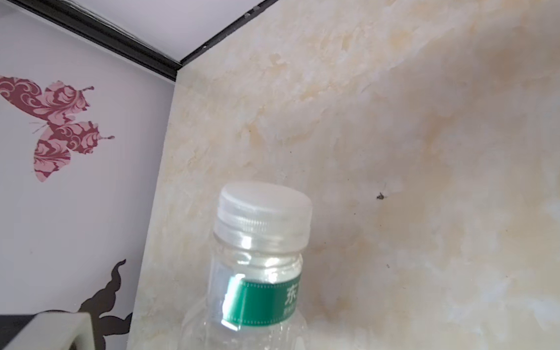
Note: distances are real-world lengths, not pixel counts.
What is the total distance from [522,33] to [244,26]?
44.0 centimetres

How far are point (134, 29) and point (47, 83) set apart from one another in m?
0.181

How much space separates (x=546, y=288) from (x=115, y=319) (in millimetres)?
744

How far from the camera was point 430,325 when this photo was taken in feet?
0.756

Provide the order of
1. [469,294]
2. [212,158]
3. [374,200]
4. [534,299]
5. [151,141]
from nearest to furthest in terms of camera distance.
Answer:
[534,299], [469,294], [374,200], [212,158], [151,141]

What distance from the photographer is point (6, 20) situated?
0.663m

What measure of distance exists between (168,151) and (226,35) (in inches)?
9.28

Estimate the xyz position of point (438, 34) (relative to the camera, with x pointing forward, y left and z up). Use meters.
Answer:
(0.290, -0.143, 0.117)

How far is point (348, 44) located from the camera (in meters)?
0.380

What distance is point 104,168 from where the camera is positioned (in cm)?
72.6

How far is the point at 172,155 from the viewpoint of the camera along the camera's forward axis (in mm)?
684

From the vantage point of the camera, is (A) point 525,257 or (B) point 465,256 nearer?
(A) point 525,257

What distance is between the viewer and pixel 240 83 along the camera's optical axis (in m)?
0.549

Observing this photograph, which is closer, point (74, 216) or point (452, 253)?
point (452, 253)

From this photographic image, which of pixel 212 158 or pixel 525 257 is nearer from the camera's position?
pixel 525 257

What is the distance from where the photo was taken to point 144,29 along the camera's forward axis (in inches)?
28.77

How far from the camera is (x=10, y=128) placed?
2.124 feet

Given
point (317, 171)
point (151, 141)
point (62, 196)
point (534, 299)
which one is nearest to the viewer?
point (534, 299)

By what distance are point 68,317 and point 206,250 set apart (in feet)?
1.144

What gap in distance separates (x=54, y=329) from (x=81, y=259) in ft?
1.981

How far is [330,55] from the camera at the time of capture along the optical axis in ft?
1.306

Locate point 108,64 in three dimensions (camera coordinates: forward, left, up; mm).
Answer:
(755, 333, 204)

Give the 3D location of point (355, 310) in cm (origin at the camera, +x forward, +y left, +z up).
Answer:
(28.5, -6.9, -11.5)
